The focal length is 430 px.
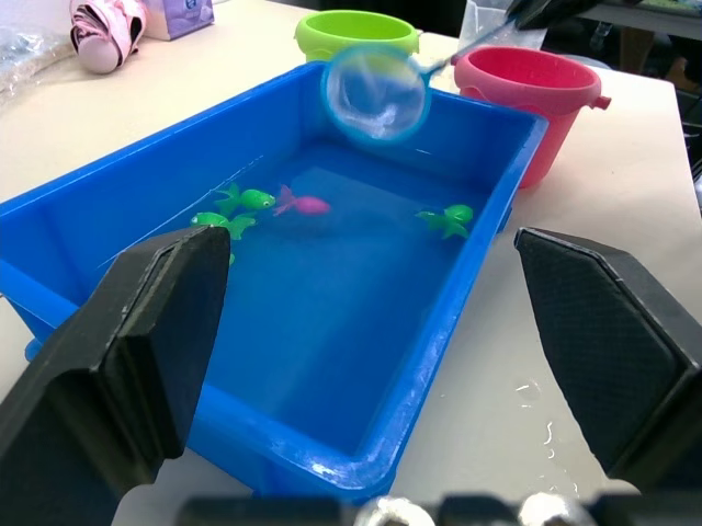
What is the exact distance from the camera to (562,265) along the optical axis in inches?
3.21

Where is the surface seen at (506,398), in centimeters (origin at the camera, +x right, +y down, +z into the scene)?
(7.4, 6.6, 20.5)

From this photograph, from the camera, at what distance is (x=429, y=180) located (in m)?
0.33

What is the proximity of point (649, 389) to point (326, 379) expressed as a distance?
15.3 cm

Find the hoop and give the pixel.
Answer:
(375, 95)

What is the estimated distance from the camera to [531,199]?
353mm

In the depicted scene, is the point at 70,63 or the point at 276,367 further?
the point at 70,63

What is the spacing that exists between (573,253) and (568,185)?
343mm

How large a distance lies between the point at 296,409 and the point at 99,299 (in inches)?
5.51

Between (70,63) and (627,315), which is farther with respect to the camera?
(70,63)

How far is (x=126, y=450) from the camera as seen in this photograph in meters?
0.06

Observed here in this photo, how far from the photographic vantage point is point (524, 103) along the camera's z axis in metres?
0.30

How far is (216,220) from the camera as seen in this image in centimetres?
27.3

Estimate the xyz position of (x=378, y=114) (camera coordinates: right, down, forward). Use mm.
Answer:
(17, -92, 267)

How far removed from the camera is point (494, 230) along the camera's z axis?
18.9 cm

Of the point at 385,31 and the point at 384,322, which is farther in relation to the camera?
the point at 385,31

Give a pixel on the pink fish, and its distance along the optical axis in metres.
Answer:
(303, 204), 0.300 metres

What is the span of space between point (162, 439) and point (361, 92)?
24.4cm

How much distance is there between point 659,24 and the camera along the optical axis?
0.99 meters
